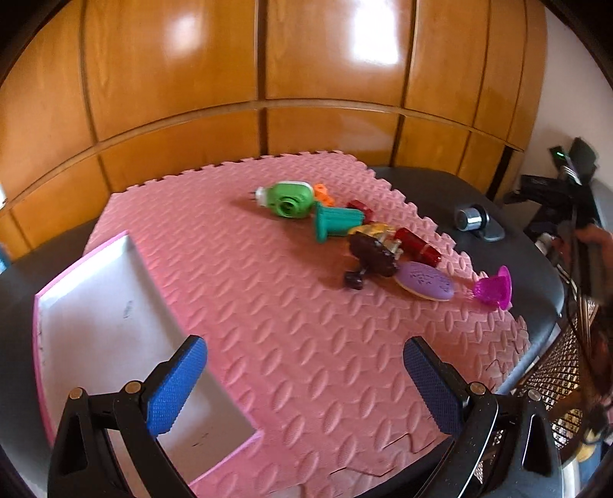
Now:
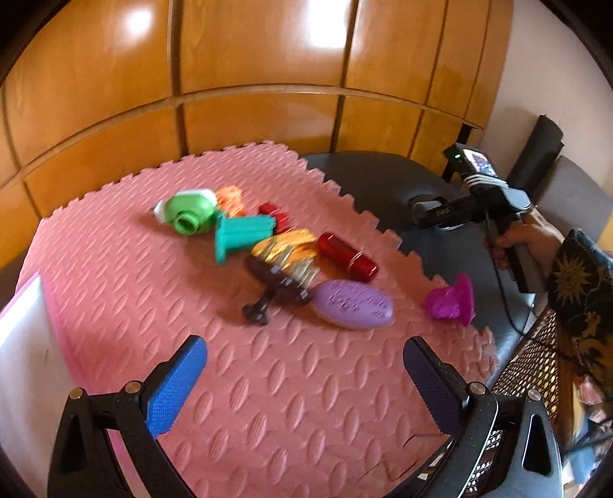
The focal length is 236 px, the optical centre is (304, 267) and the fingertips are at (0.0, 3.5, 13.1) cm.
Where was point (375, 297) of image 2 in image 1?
[441, 276]
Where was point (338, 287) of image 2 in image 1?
[415, 265]
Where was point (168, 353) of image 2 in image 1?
[275, 307]
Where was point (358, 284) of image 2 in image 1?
[428, 266]
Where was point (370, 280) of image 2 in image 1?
[435, 266]
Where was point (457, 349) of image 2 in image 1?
[498, 328]
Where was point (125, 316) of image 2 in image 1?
[228, 276]
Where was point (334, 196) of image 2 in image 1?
[401, 203]
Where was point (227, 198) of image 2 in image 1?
[318, 193]
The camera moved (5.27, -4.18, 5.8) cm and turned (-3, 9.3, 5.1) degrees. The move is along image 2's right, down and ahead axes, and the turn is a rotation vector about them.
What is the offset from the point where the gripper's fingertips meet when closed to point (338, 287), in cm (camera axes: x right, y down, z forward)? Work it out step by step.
Match in image 1: (415, 265)
Lens distortion: small
Without the rotation = (415, 265) rotated by (3, -9.3, -5.1) degrees = (370, 245)
Parallax in y = 245 − 287 = -42 px
Pixels from centre = 245 − 267 = -22 px
Depth = (focal length × move down − pixels from centre × move ahead) / parallax = (236 × (-4.18) − (-22) × 5.8) / (-42) = (-986.48 − (-127.6)) / (-42) = -858.88 / (-42) = 20.4 cm
Right of the camera = (x − centre x) × depth / focal length = (338 − 304) × 20.4 / 236 = 2.9 cm
Down from the camera = (y − centre y) × depth / focal length = (287 − 267) × 20.4 / 236 = 1.7 cm
Offset = (right, down, depth) − fingertips = (2.9, 1.7, 20.4) − (0.0, 3.5, 13.1) = (2.9, -1.8, 7.3) cm
If I closed now, would that point be between the fingertips? no
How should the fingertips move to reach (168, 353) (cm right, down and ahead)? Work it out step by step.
Match in image 1: (275, 307)
Lens distortion: too large to triangulate
Depth ≈ 16.7 cm
Right of the camera ≈ -11.6 cm
Down from the camera ≈ 7.3 cm
Offset = (right, down, depth) − fingertips = (-11.6, 7.3, 16.7) − (0.0, 3.5, 13.1) = (-11.6, 3.8, 3.6) cm
If I closed now, would that point be between the fingertips? no
